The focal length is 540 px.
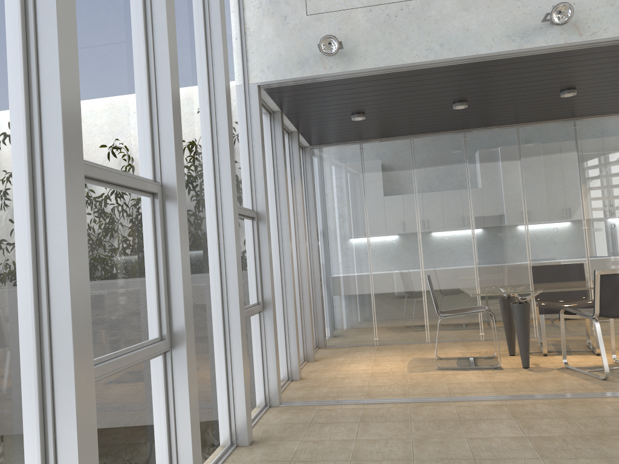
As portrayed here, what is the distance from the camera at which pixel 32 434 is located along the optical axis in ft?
5.51

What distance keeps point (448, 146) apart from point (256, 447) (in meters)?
4.79

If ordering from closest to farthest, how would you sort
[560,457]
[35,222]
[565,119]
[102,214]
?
[35,222]
[102,214]
[560,457]
[565,119]

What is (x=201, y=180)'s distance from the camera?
132 inches

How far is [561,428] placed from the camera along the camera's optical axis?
11.2 ft

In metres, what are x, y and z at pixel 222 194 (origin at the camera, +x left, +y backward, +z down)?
(0.58, -3.58, -0.25)

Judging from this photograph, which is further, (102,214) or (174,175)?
(174,175)

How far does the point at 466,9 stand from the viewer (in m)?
4.26

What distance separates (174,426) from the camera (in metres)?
2.61

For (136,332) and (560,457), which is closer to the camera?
(136,332)

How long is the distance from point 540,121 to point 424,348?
125 inches

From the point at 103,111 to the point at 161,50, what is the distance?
2.04 feet

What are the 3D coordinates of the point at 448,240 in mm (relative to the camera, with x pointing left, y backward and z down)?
(-1785, -6897, 113)

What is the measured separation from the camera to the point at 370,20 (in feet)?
14.4

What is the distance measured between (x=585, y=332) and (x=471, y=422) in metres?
3.71

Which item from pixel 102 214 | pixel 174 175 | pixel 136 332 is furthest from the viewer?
pixel 174 175

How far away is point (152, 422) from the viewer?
2464 mm

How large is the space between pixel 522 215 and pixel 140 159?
550 centimetres

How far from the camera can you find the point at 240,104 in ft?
14.3

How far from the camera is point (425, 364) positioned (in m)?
5.60

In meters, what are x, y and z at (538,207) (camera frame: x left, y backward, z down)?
(-2.88, -6.75, -0.31)

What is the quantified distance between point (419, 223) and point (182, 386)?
193 inches
